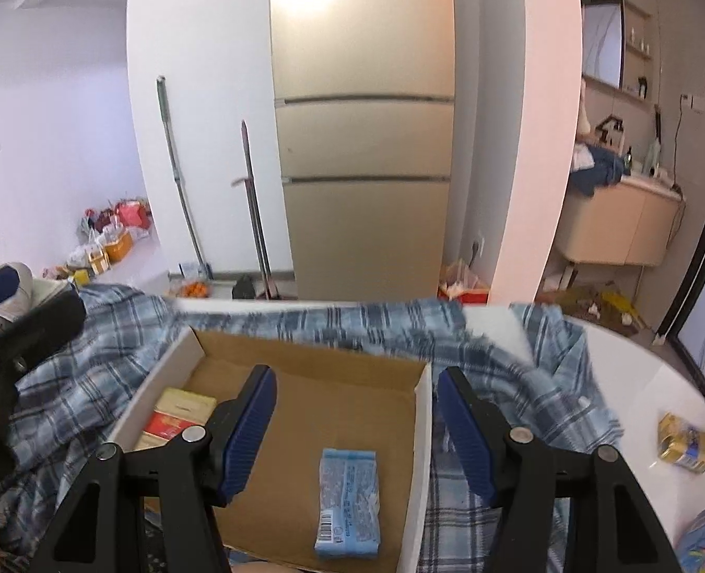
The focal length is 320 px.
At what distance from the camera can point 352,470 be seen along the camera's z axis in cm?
20.2

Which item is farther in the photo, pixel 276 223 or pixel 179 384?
pixel 276 223

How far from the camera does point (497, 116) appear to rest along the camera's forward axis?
3.361ft

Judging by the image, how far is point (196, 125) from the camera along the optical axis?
1.277 meters

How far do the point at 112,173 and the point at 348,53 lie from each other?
2.857 meters

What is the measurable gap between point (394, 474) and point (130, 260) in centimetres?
255.9

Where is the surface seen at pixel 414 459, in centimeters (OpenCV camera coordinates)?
(4.8, 13.5, 22.1)

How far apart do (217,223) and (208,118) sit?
0.563m

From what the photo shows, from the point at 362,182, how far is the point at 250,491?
2.880ft

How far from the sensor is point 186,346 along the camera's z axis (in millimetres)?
292

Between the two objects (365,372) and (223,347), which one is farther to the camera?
(223,347)

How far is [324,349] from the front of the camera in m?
0.283

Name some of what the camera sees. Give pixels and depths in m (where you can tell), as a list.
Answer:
- white tabletop (658,383)
- blue tissue pack (349,504): 0.180 m
- small gold-and-blue packet (684,441)
- blue plaid shirt (508,361): 0.261 m
- cardboard box (423,409): 0.236 m

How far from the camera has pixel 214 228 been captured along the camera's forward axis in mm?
1601

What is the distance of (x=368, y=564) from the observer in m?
0.158

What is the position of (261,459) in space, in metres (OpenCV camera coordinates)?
(-0.075, 0.142, 0.229)

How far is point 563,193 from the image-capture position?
978mm

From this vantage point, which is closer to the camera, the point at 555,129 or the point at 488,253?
the point at 555,129
